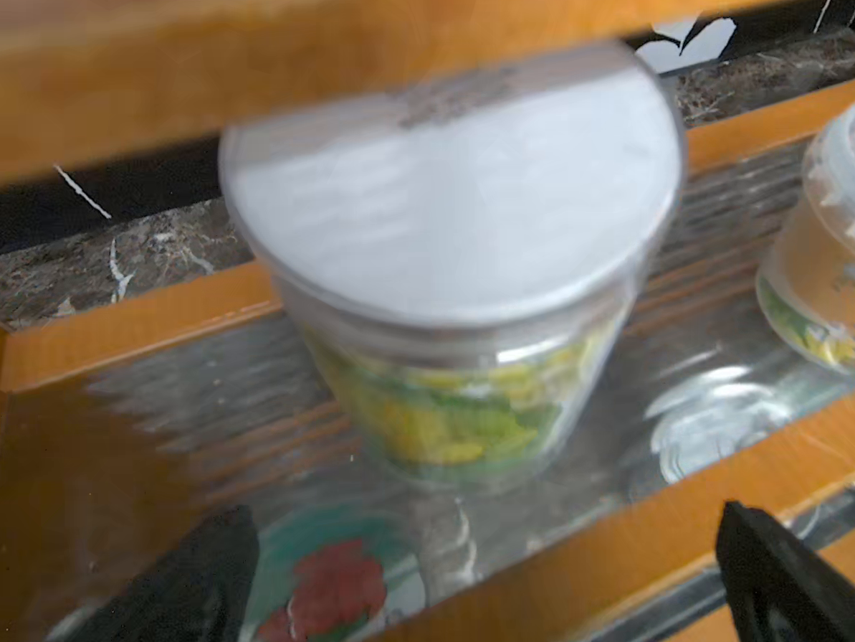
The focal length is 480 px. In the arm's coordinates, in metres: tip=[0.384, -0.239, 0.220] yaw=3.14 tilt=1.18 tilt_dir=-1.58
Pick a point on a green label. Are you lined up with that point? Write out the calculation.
Green label: pixel (471, 416)
Where the gripper would land if lowered straight down: (486, 572)
Offset right in the picture ≈ -0.003 m
Offset up in the picture ≈ 0.015 m
Picture right, in the arm's axes = (cos(yaw), sin(yaw)) = (cos(3.14), sin(3.14)) = (-1.000, 0.002)
Picture up, in the arm's axes = (-sin(yaw), cos(yaw)) = (-0.002, -1.000)
Move = offset right × picture right + offset up × picture up = -0.003 × (-1.000, 0.002) + 0.015 × (-0.002, -1.000) = (0.003, -0.015) m
Target = tip + move = (0.384, -0.239) + (0.003, -0.015) = (0.387, -0.254) m
Distance to move = √(0.003² + (-0.015)²) = 0.015 m
Lined up (within 0.02 m)? 0.015 < 0.02, so yes
